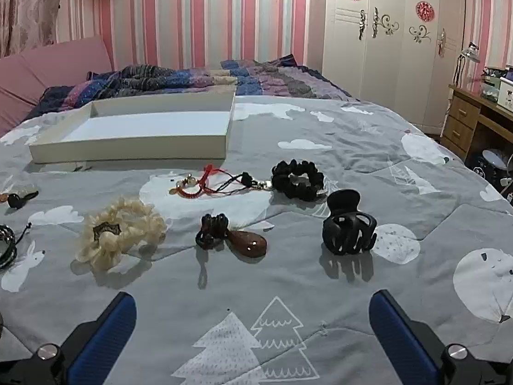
| the black scrunchie at pixel (302, 190) span across | 6.0 centimetres |
| d(the black scrunchie at pixel (302, 190), the cream scrunchie at pixel (126, 215)) | 17.9 centimetres |
| the brown pendant at pixel (251, 244) distance to camera | 23.4 centimetres |
| the brown pendant at pixel (251, 244) to the white wardrobe at pixel (399, 66) dist | 285.8 centimetres |
